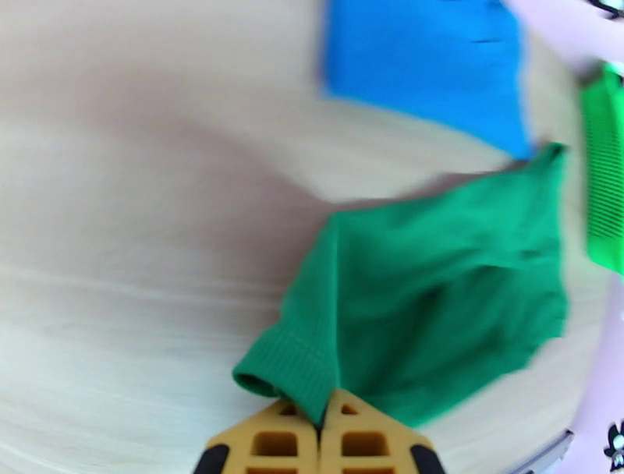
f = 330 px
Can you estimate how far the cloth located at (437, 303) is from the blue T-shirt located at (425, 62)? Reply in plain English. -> Approximately 20.3 cm.
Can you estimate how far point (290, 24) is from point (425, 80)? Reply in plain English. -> Approximately 11.7 cm.
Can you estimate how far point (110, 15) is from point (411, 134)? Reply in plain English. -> Approximately 27.2 cm.
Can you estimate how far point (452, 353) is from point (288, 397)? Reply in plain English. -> Approximately 23.5 cm.
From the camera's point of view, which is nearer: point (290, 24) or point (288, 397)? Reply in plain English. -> Point (288, 397), by the look of it.
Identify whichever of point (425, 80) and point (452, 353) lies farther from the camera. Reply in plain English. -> Point (452, 353), I'd say.
